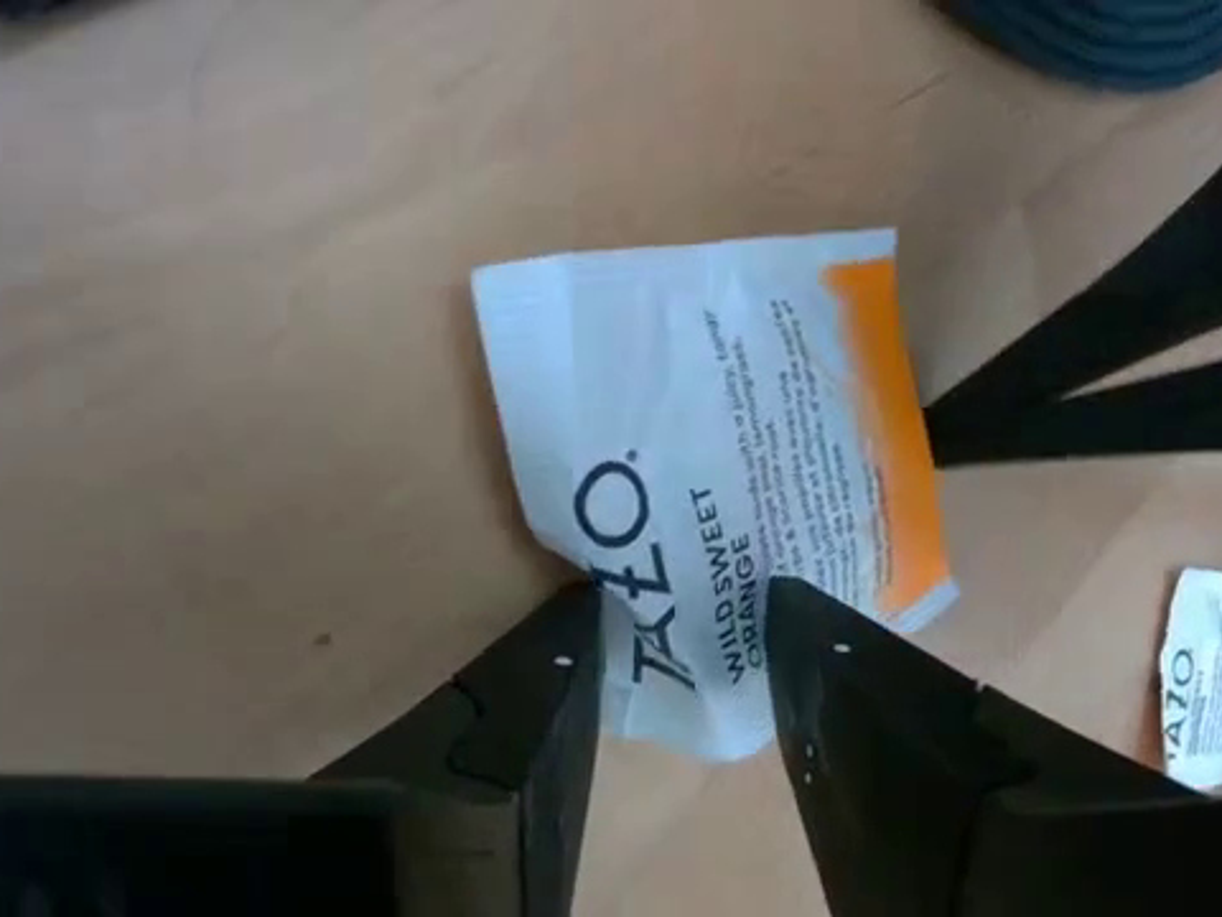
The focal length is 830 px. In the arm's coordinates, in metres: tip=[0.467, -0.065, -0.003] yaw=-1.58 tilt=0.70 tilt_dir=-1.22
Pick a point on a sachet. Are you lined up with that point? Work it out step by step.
Sachet: pixel (726, 485)
Going straight down, the gripper lands at: (656, 610)
Gap right in the picture ~ -0.001 m
Gap up in the picture ~ 0.018 m
Picture right, in the arm's axes = (cos(yaw), sin(yaw)) = (cos(-1.58), sin(-1.58)) = (-0.009, -1.000)
Picture up, in the arm's axes = (-sin(yaw), cos(yaw)) = (1.000, -0.009)
Move = gap right * picture right + gap up * picture up = -0.001 * (-0.009, -1.000) + 0.018 * (1.000, -0.009) = (0.018, 0.001) m
Goal = tip + move = (0.467, -0.065) + (0.018, 0.001) = (0.485, -0.064) m
Distance to move = sqrt(0.018**2 + 0.001**2) = 0.018 m
Lined up (within 0.02 m)? 0.018 < 0.02, so yes
